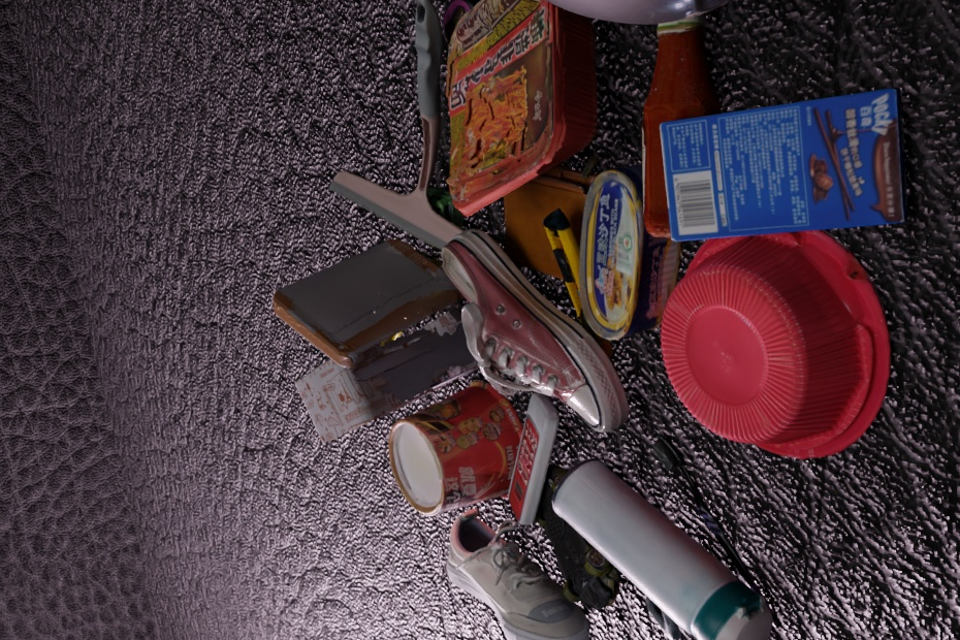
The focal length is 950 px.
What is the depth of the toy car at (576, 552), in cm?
95.4
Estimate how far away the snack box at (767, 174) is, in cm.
63.7
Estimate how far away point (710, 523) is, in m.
0.809
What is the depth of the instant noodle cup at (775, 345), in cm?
70.4
